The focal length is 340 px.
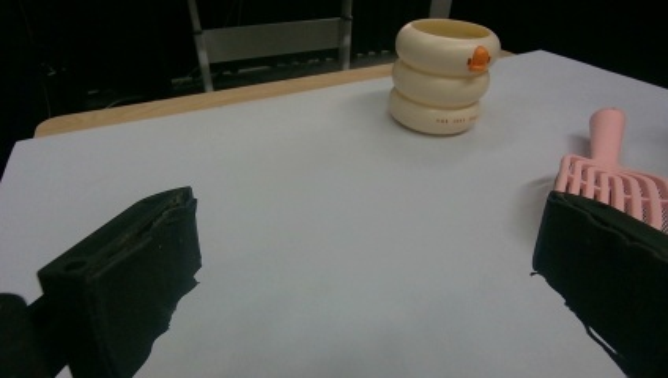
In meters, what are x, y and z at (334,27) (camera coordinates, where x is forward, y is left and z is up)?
(1.773, -0.004, 0.843)

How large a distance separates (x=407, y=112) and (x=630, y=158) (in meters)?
0.233

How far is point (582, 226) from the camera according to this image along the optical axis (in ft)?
0.247

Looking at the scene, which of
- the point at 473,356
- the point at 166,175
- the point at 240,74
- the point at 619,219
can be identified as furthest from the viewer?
the point at 240,74

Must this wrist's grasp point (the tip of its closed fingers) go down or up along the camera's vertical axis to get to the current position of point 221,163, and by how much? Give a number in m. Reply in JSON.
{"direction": "up", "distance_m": 0.032}

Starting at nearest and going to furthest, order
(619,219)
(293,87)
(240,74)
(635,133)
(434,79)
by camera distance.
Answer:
(619,219)
(434,79)
(635,133)
(293,87)
(240,74)

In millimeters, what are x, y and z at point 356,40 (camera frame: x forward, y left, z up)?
(2298, -154, 1007)

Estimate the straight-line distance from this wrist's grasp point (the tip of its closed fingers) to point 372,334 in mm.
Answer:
107

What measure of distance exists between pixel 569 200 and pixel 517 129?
353 millimetres

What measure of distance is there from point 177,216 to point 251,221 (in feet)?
0.608

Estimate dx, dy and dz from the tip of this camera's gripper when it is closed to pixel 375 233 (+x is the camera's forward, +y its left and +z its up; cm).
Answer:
(13.9, -2.1, -2.5)

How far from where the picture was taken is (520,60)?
585 millimetres

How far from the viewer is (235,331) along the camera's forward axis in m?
0.190

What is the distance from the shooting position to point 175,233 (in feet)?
0.245

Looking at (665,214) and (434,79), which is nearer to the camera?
(665,214)

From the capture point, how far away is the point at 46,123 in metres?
0.411

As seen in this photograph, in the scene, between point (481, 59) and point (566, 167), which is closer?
point (566, 167)

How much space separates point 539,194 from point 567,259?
0.819ft

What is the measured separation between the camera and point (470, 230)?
25.8 cm

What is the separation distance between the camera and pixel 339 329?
19.2 centimetres

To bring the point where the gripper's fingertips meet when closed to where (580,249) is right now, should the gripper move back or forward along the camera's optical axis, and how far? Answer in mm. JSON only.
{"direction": "back", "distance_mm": 38}

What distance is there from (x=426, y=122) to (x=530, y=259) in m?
0.174

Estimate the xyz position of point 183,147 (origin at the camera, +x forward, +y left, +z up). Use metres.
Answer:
(0.336, 0.148, 0.042)

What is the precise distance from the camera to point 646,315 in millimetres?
63

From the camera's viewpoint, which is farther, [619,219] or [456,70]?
[456,70]

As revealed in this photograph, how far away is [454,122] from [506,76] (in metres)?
0.244

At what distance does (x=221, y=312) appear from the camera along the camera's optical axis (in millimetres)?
198
